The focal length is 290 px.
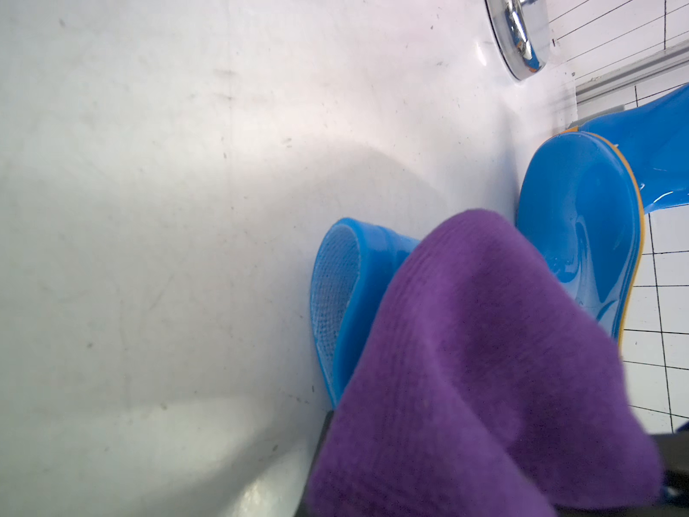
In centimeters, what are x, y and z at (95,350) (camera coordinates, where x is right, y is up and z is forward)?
(-5.6, -1.9, 6.3)

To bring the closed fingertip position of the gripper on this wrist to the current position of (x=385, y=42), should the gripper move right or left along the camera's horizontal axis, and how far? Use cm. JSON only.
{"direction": "right", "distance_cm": 2.4}

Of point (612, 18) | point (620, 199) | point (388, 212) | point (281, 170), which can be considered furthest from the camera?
point (612, 18)

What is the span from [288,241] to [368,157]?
60 millimetres

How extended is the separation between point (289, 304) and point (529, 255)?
74 mm

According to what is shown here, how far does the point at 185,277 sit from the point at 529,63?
0.375 m

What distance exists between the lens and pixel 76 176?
0.063 meters

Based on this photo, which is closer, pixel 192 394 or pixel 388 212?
pixel 192 394

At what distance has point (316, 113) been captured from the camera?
0.113 m

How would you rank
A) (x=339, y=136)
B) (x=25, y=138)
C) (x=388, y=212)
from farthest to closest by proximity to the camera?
(x=388, y=212) → (x=339, y=136) → (x=25, y=138)

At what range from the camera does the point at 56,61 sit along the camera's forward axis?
6.2 centimetres

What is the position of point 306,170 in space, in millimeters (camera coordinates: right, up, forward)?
(-14, 31, 108)

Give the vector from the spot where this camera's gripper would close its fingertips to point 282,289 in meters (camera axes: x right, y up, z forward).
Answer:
(-0.018, 0.041, 0.003)

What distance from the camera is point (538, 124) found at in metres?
0.377

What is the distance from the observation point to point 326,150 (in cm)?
11.6

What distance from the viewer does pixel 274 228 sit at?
0.097 m

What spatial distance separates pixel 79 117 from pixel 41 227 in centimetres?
2.5

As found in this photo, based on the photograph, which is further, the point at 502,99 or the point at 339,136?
the point at 502,99

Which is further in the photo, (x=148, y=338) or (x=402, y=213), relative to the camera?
(x=402, y=213)

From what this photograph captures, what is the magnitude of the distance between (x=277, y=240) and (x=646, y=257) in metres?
0.795

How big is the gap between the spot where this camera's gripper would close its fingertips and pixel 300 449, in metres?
0.018

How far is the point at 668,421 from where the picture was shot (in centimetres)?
55.2

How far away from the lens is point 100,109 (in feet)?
0.219

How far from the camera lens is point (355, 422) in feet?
0.195

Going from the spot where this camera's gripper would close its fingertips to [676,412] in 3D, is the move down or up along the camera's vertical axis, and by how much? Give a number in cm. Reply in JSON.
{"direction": "down", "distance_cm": 21.4}

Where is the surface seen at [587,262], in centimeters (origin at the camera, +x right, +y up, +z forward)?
(17.8, -0.2, 21.9)

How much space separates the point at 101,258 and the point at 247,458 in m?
0.067
